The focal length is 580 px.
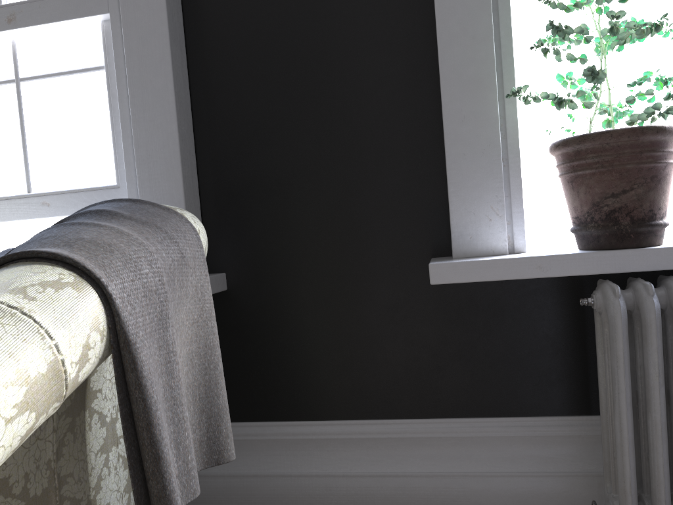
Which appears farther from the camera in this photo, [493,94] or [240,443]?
[240,443]

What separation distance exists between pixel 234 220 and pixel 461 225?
2.80ft

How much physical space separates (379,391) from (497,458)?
0.47m

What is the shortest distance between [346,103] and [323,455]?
1.30 metres

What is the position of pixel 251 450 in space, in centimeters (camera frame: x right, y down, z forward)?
(-33, 72, 224)

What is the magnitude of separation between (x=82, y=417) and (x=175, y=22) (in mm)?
1570

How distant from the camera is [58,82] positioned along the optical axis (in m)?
2.28

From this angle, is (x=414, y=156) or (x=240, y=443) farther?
(x=240, y=443)

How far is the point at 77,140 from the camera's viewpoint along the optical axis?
2.29 meters

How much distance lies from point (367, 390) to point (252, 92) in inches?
46.7

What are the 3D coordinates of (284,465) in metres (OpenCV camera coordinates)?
(-0.20, 0.77, 2.22)

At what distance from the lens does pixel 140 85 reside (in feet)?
6.90

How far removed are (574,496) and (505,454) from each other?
26cm

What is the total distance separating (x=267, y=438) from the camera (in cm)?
223

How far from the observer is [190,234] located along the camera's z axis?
1.19m

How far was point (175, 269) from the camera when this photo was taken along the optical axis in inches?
42.5

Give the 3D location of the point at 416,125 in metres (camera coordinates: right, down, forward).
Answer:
(0.28, -0.49, 2.07)

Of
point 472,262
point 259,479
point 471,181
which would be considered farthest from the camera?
point 259,479

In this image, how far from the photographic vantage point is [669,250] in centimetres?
167

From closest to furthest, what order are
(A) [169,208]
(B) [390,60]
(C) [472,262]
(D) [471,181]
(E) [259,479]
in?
(A) [169,208]
(C) [472,262]
(D) [471,181]
(B) [390,60]
(E) [259,479]

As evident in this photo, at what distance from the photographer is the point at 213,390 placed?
120 centimetres

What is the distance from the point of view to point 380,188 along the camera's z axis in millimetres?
2105

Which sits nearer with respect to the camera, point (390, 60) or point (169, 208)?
point (169, 208)
